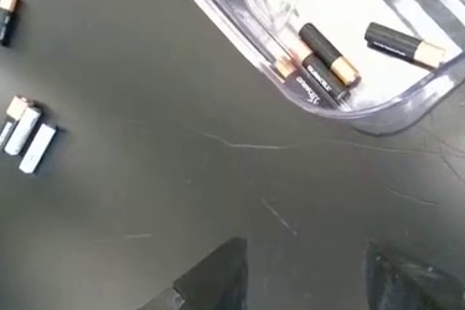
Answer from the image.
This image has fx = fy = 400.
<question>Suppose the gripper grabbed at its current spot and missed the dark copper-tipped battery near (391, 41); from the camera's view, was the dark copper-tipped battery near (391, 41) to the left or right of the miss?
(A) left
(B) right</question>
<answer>B</answer>
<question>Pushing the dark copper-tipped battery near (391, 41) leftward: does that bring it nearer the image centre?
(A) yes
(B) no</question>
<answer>A</answer>
